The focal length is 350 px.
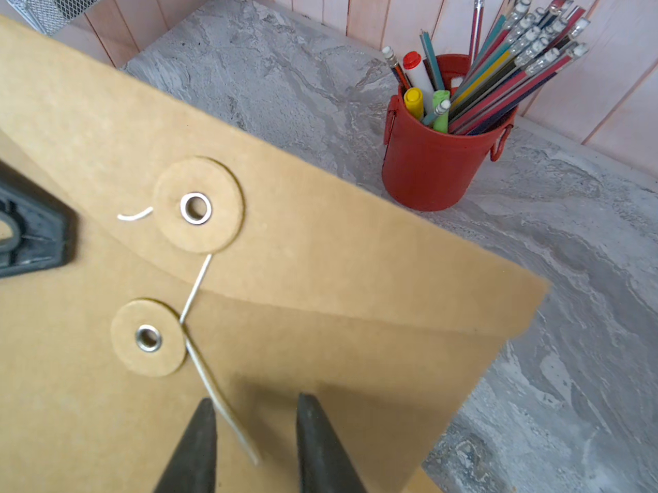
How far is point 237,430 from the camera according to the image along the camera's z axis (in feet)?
0.34

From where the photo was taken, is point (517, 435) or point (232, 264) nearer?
point (232, 264)

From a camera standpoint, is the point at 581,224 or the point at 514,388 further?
the point at 581,224

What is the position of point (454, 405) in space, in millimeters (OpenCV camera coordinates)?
(32, 40, 107)

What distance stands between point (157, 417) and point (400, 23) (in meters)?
0.55

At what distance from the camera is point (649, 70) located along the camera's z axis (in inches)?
15.66

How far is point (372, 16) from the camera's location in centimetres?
51.3

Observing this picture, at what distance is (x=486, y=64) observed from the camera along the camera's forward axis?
29.1 centimetres

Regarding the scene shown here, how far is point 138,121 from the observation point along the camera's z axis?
0.08 metres

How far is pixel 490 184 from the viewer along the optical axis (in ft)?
1.41

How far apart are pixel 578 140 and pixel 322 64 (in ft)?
1.09

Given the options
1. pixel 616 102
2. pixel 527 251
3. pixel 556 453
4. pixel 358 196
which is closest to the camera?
pixel 358 196

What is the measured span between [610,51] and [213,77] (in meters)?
0.48

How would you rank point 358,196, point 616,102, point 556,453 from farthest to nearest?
point 616,102 → point 556,453 → point 358,196

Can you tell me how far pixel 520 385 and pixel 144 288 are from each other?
0.34m

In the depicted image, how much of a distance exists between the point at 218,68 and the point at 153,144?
51.2 cm

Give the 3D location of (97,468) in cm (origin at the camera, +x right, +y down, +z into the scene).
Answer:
(-7.8, 7.0, 10.9)

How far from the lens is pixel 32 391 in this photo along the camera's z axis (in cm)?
10.1

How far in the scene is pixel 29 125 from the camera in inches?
3.05

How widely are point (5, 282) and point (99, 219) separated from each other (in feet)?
0.12

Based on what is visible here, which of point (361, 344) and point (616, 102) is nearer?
point (361, 344)

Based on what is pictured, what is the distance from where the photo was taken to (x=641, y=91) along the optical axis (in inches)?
16.29

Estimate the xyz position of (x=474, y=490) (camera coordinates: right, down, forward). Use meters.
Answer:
(0.108, 0.177, 0.315)
